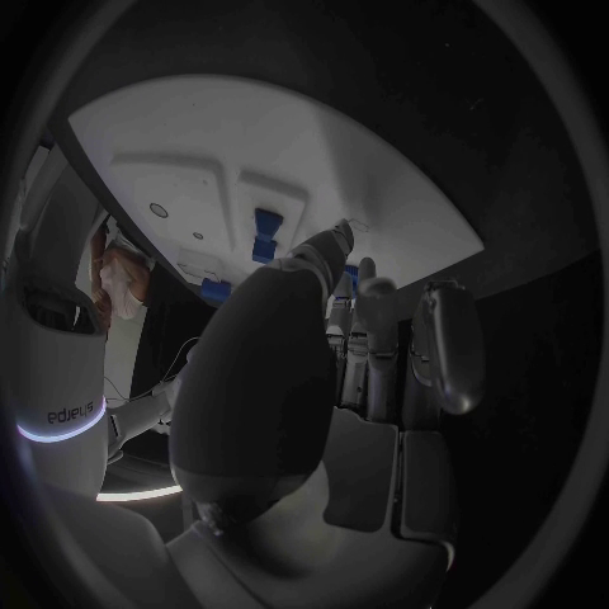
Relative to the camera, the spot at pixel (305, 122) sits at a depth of 73 millimeters.
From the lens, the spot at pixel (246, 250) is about 191 millimeters away.
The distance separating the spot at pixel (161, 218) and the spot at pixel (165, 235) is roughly 37 millimeters.
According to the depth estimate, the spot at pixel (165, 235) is 171 millimeters from the camera.
